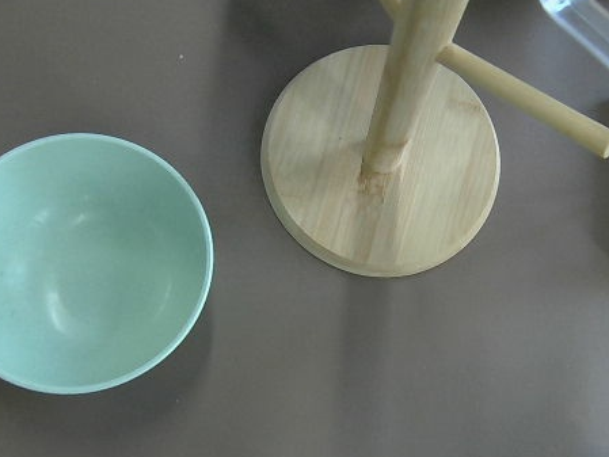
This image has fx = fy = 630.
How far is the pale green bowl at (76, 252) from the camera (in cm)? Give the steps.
Actual size ~ 13.3 cm
Edges: (74, 134), (74, 392)
Size in pixels = 392 - 134 = 258 px
Distance = focal length * actual size / size in pixels = 630 * 13.3 / 258 = 32.5 cm
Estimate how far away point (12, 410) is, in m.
0.35
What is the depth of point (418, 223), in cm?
38.3
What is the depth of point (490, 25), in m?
0.42
